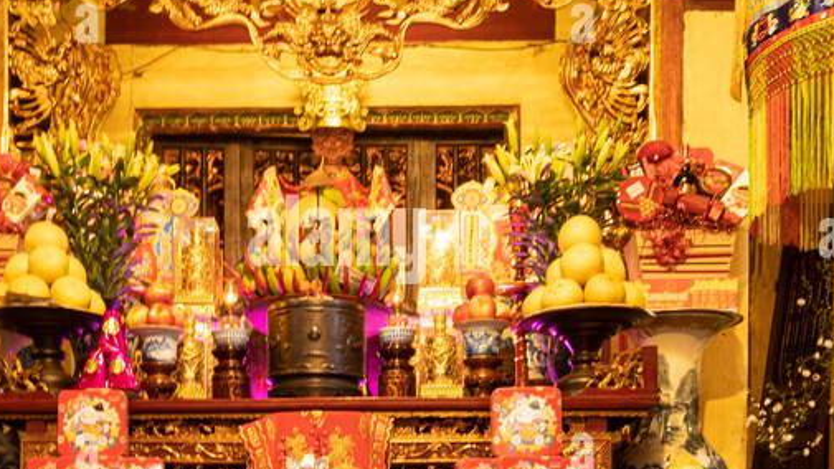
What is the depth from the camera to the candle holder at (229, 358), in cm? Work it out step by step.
Opposite edges: (232, 317), (231, 399)
True size across the view ≈ 28.8 cm
Size in pixels = √((232 - 231)² + (399 - 317)²) = 82 px
Focal length ≈ 1260 px
Distance = focal length × true size / size in pixels = 1260 × 28.8 / 82 = 442.5 cm
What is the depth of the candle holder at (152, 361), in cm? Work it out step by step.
Opposite edges: (155, 323), (155, 398)
True size across the view ≈ 25.4 cm
Size in pixels = 398 - 323 = 75 px
Distance = focal length × true size / size in pixels = 1260 × 25.4 / 75 = 426.7 cm
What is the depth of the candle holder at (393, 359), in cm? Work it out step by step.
Opposite edges: (396, 321), (396, 397)
True size across the view ≈ 27.0 cm
Size in pixels = 397 - 321 = 76 px
Distance = focal length × true size / size in pixels = 1260 × 27.0 / 76 = 447.6 cm
